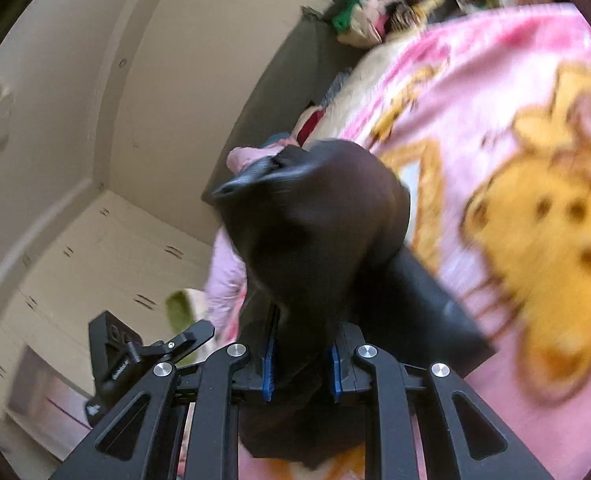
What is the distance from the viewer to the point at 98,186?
248.3 centimetres

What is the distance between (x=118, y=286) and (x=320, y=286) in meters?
2.805

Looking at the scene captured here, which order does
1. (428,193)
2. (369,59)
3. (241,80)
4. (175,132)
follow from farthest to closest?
(175,132) → (241,80) → (369,59) → (428,193)

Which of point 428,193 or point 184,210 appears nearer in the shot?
point 428,193

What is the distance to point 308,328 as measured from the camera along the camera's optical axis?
0.250 ft

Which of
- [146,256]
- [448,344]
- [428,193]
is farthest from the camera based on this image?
[146,256]

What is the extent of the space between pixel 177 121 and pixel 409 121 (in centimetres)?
257.7

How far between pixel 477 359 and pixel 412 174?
0.213m

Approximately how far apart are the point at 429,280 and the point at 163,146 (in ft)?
9.610

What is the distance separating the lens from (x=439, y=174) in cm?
19.6

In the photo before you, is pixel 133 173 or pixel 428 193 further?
pixel 133 173

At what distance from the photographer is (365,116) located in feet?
1.782

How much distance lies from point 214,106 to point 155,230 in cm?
178.0

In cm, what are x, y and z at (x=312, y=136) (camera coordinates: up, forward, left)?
(65.9, 144.1, -10.3)

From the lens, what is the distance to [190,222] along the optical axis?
9.747 ft

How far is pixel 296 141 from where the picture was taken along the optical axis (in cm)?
163.4

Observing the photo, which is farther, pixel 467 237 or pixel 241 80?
pixel 241 80

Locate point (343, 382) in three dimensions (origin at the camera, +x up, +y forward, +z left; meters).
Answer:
(-0.042, 0.061, -0.014)

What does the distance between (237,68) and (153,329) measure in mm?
2643

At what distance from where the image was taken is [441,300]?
100 millimetres

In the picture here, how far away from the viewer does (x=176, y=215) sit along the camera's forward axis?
2916 millimetres

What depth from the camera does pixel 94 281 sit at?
6.229 ft

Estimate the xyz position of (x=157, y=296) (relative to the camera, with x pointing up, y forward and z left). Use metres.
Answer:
(-0.612, 2.296, 1.513)
